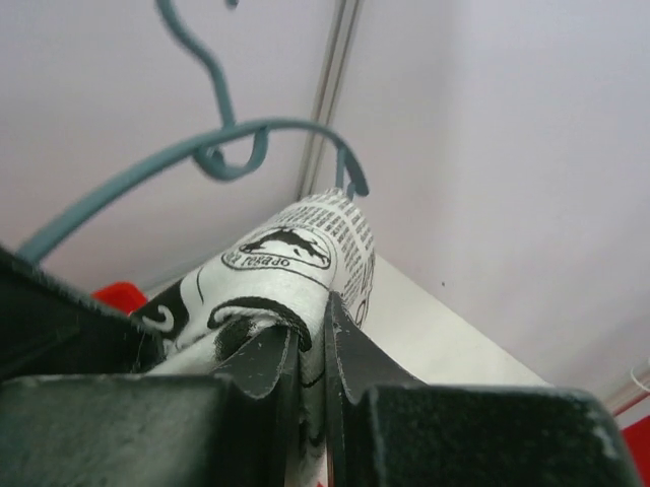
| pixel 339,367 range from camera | 80 millimeters |
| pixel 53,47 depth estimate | 388 millimeters |
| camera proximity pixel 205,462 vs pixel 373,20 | pixel 205,462 |
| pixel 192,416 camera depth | 33 millimeters |
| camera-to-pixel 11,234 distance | 468 millimeters |
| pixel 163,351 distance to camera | 141 millimeters |
